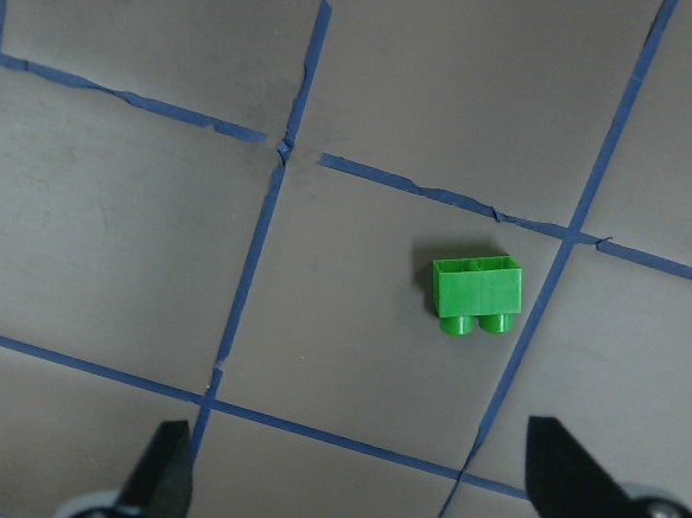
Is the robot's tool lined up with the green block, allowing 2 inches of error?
no

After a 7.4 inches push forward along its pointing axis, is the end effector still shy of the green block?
yes

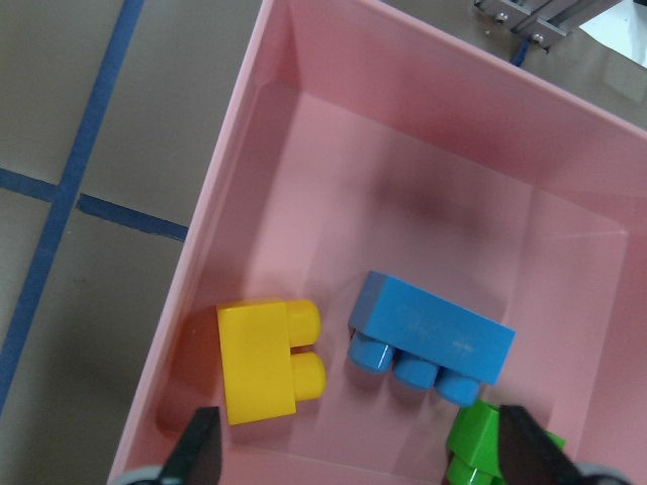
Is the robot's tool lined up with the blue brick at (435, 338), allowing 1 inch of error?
no

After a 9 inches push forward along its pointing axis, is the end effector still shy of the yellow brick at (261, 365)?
no

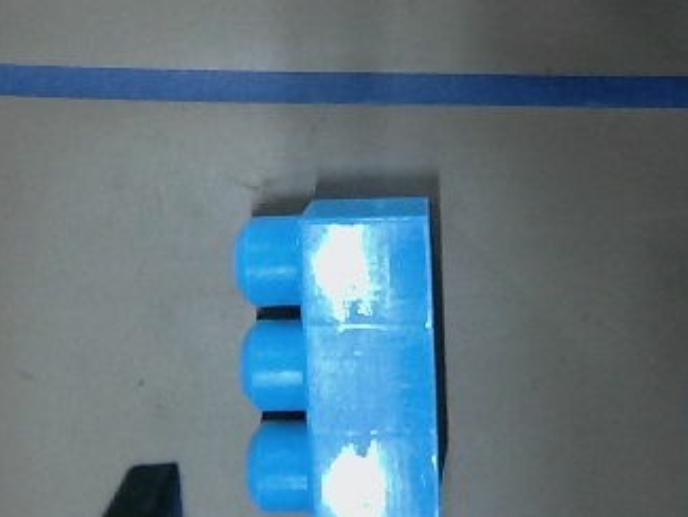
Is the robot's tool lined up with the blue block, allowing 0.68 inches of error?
no

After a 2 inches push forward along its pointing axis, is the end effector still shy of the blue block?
yes

